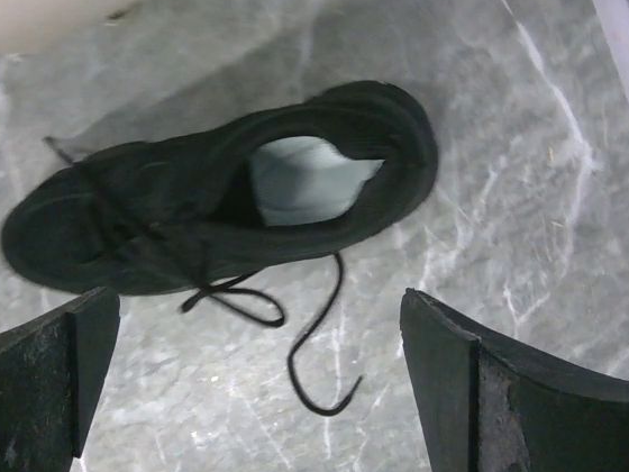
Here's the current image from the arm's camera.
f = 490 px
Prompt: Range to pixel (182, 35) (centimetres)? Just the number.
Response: 31.3

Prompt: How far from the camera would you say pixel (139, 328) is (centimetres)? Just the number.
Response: 36.9

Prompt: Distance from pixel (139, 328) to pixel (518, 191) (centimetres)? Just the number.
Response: 28.9

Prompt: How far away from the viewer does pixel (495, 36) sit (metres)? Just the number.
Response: 0.301

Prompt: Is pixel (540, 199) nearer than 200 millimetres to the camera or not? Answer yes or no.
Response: No

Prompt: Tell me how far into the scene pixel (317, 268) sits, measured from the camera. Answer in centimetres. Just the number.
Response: 34.6

